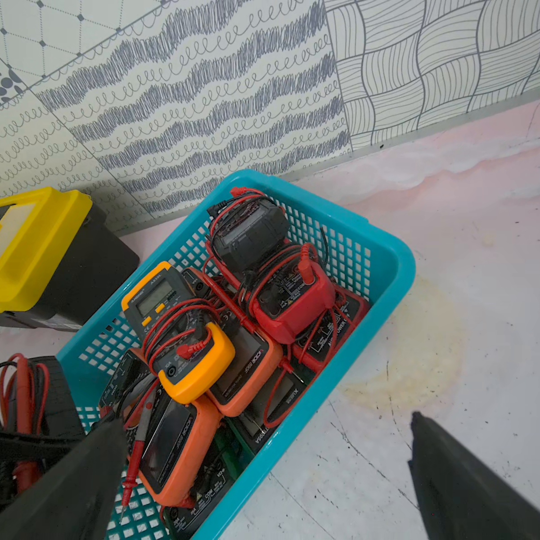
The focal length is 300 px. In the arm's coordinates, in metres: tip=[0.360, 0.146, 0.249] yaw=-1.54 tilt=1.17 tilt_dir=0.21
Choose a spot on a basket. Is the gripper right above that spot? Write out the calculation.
Basket: pixel (372, 263)
Where the gripper would land: (366, 490)
Offset right in the image ≈ 0.049 m
Offset up in the image ≈ 0.158 m
Image right, in the arm's axes = (cos(yaw), sin(yaw)) = (cos(-1.54), sin(-1.54)) = (0.031, -1.000)
Image up, in the arm's axes = (-sin(yaw), cos(yaw)) = (1.000, 0.031)
Move = offset right × image right + offset up × image up = 0.049 × (0.031, -1.000) + 0.158 × (1.000, 0.031) = (0.160, -0.044) m
New position = tip + move = (0.360, 0.146) + (0.160, -0.044) = (0.520, 0.102) m
Length of the move = √(0.160² + (-0.044)²) = 0.166 m
Lined up (within 0.02 m)? 0.166 ≥ 0.02, so no
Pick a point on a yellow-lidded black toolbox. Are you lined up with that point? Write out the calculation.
Yellow-lidded black toolbox: pixel (21, 261)
Where the gripper would land: (366, 490)
Offset right in the image ≈ -0.353 m
Offset up in the image ≈ 0.216 m
Image right, in the arm's axes = (cos(yaw), sin(yaw)) = (cos(-1.54), sin(-1.54)) = (0.031, -1.000)
Image up, in the arm's axes = (-sin(yaw), cos(yaw)) = (1.000, 0.031)
Move = offset right × image right + offset up × image up = -0.353 × (0.031, -1.000) + 0.216 × (1.000, 0.031) = (0.205, 0.360) m
New position = tip + move = (0.360, 0.146) + (0.205, 0.360) = (0.565, 0.506) m
Length of the move = √(0.205² + 0.360²) = 0.414 m
Lined up (within 0.02 m)? 0.414 ≥ 0.02, so no
